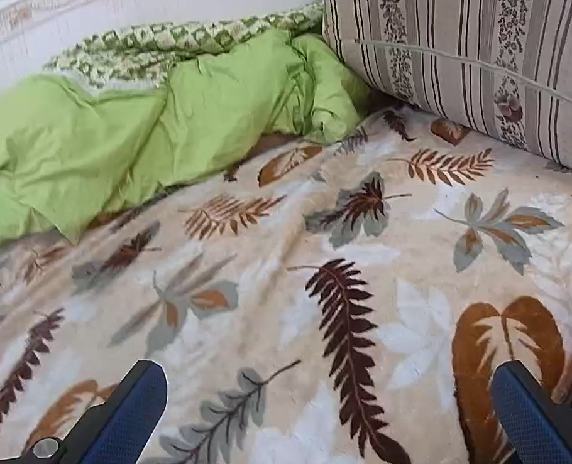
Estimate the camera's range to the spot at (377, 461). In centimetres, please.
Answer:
21
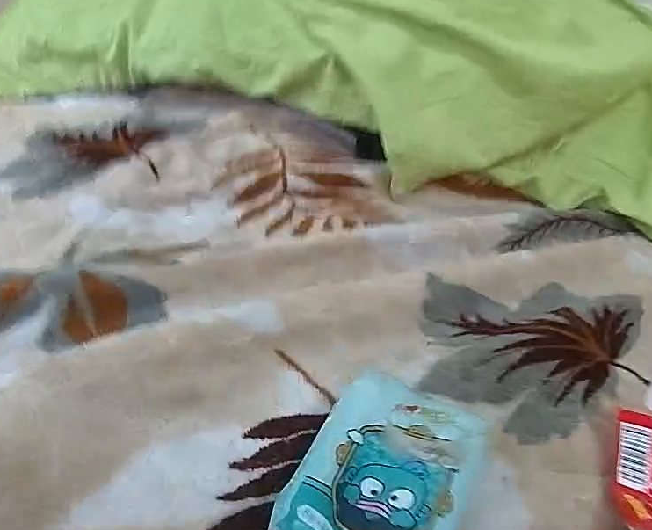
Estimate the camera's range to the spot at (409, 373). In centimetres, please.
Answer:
23
